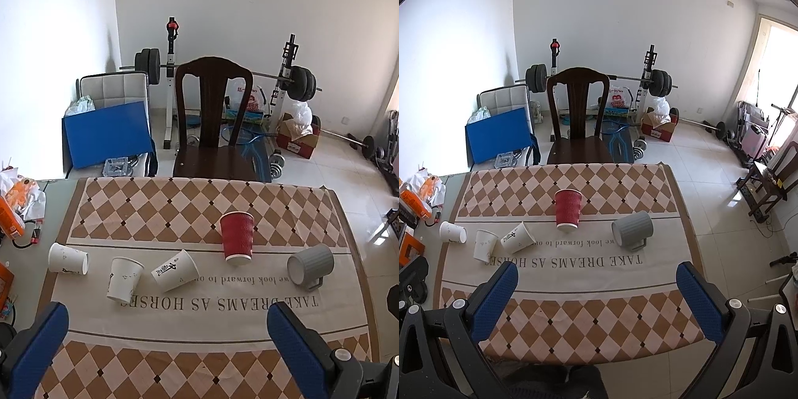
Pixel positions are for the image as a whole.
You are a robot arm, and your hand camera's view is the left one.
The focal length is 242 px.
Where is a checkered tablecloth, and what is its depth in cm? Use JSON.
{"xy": [165, 375], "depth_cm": 44.0}
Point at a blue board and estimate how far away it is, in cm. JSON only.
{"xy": [108, 133], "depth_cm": 117.2}
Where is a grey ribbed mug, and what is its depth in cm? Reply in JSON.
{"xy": [310, 266], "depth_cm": 48.9}
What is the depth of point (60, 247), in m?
0.540
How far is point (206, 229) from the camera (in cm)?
64.4
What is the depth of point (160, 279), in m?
0.516
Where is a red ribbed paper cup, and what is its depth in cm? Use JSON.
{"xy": [236, 238], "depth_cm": 54.8}
